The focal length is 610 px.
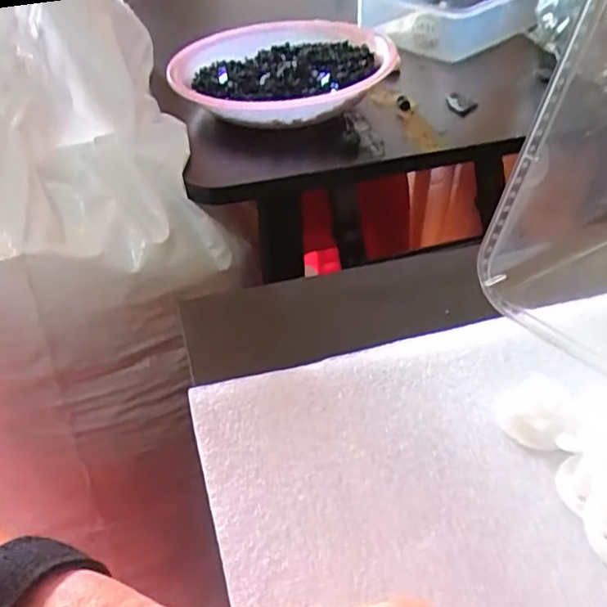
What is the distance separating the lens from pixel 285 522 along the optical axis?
0.763ft

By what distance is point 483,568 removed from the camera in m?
0.22

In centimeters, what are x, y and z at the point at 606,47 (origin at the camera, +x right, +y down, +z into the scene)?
(27.1, -22.9, 54.3)

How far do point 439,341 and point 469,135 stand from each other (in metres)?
0.26

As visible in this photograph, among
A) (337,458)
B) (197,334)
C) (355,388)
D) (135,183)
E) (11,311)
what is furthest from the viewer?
(197,334)

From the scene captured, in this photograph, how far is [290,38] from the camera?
0.54 meters

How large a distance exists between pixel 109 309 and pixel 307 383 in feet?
0.65

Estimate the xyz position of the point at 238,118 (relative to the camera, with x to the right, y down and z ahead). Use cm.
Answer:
(-5.1, -14.6, 47.9)

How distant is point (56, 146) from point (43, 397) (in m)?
0.20

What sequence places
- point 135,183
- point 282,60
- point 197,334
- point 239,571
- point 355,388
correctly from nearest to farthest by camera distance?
1. point 239,571
2. point 355,388
3. point 135,183
4. point 197,334
5. point 282,60

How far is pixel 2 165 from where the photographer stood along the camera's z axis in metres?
0.44

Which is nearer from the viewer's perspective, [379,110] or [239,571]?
[239,571]

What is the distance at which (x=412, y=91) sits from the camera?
21.90 inches

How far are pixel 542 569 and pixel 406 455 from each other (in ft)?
0.21

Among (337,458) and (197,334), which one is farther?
(197,334)

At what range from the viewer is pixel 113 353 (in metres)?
0.46

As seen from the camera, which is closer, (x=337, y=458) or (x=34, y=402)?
(x=337, y=458)

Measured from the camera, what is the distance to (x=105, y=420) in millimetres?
500

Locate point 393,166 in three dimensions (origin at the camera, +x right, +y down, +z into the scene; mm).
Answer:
(70, -105, 467)

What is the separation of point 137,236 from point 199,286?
0.07 meters

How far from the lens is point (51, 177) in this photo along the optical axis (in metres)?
0.42

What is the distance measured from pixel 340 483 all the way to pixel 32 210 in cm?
29.1

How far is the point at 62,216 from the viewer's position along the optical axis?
0.41 meters
